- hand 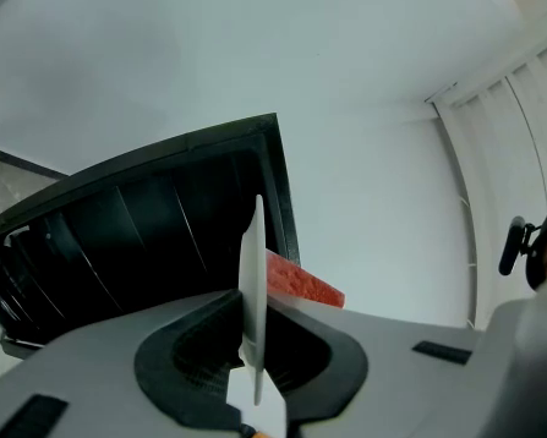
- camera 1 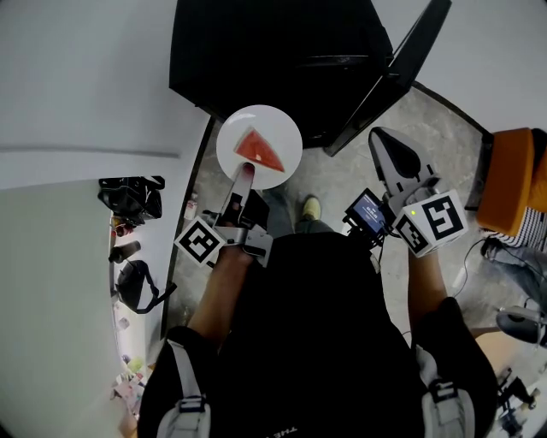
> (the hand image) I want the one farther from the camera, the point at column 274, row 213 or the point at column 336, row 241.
Probably the point at column 336, row 241.
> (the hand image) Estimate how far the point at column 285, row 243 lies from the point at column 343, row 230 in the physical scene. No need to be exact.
0.88 m
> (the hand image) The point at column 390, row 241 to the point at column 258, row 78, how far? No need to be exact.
Somewhere around 1.19 m.
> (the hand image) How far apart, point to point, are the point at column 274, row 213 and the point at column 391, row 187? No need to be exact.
I'd say 1.19 m.
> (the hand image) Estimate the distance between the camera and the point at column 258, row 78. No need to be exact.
Maybe 0.58 m.
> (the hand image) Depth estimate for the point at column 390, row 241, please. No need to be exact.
The depth is 1.13 m.
